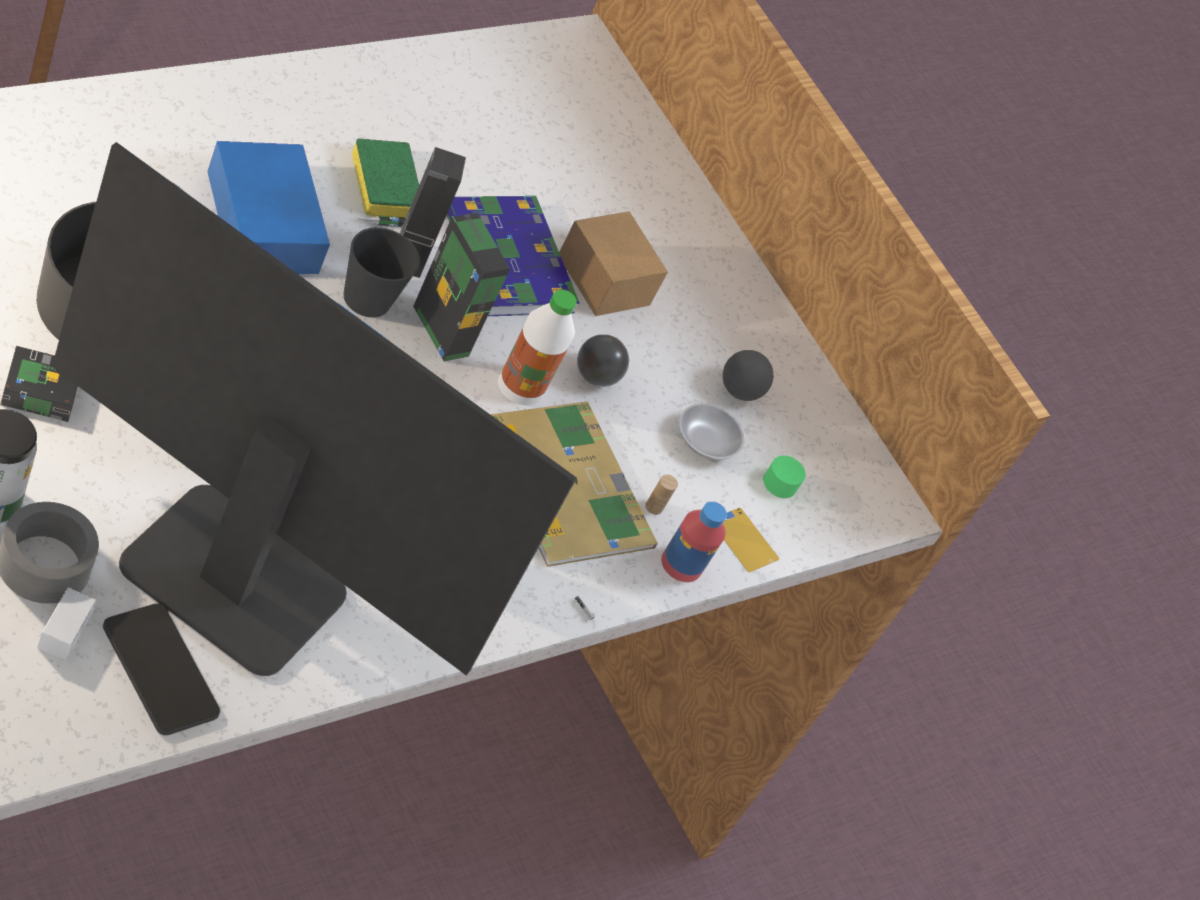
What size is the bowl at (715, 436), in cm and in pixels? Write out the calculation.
Actual span ≈ 8.6 cm
Edge pixels: (687, 408), (734, 455)
Span in the image = sqrt((734 - 687)^2 + (455 - 408)^2) = 66 px
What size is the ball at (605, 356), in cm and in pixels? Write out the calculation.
Actual span ≈ 6.4 cm
Edge pixels: (584, 378), (620, 342)
Span in the image = sqrt((620 - 584)^2 + (378 - 342)^2) = 51 px
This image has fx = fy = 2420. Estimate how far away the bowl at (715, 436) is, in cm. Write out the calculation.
Depth = focal length * actual span / span in the image = 2420 * 8.6 / 66 = 315.3 cm
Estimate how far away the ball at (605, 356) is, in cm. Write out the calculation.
Depth = focal length * actual span / span in the image = 2420 * 6.4 / 51 = 303.7 cm
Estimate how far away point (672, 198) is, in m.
3.353
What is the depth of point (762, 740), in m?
3.567
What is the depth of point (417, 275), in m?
3.091
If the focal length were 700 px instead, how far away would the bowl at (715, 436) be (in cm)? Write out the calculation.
Depth = focal length * actual span / span in the image = 700 * 8.6 / 66 = 91.2 cm
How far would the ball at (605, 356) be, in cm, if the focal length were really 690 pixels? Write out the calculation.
Depth = focal length * actual span / span in the image = 690 * 6.4 / 51 = 86.6 cm
